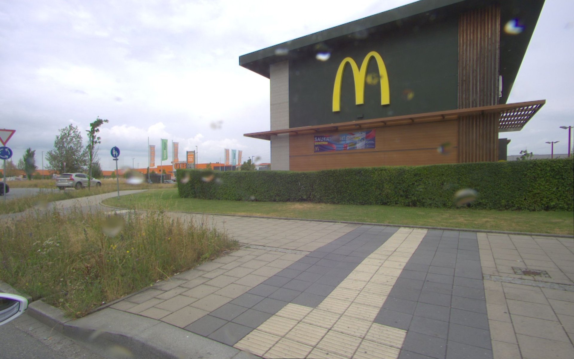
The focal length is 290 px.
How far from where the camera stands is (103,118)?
24699 mm

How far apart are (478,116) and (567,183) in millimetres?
7008

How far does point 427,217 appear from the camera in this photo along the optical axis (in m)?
8.00

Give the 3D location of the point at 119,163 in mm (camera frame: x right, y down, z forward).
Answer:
(-9475, -1173, 16522)

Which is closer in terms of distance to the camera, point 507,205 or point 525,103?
point 507,205

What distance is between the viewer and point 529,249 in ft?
15.8

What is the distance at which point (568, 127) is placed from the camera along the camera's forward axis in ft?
96.2

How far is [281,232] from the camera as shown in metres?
6.72

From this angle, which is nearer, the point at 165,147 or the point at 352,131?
the point at 352,131

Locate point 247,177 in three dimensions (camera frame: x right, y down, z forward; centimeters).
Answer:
(-193, -33, 1417)

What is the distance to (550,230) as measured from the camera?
19.5 ft

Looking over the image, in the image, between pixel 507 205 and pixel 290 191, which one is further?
pixel 290 191

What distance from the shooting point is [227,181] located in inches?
592

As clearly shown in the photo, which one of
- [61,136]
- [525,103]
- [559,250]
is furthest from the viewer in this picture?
[61,136]

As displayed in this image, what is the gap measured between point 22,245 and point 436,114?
15501mm

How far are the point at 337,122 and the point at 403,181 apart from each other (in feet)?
28.5

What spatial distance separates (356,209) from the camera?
10057mm

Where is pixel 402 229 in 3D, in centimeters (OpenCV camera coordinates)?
(259, 97, 661)

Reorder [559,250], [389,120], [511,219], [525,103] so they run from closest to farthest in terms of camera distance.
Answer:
[559,250] → [511,219] → [525,103] → [389,120]

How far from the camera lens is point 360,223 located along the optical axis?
7360mm

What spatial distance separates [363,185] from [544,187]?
5183 millimetres

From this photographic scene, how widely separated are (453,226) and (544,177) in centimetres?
400

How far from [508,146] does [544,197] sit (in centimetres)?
1713
